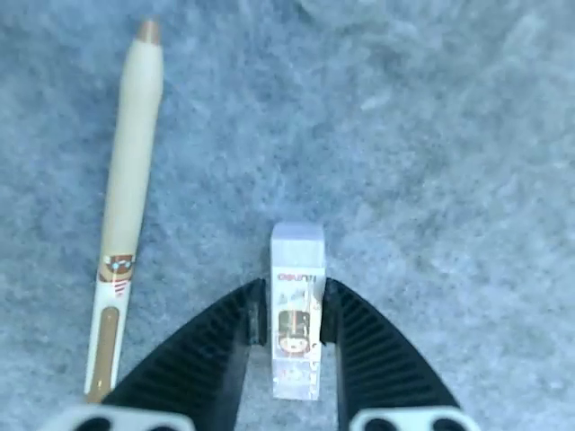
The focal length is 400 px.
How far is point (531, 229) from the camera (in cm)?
13.1
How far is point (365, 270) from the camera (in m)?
0.14
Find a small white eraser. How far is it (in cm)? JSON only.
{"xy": [296, 254], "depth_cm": 11.6}
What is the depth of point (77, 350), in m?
0.15
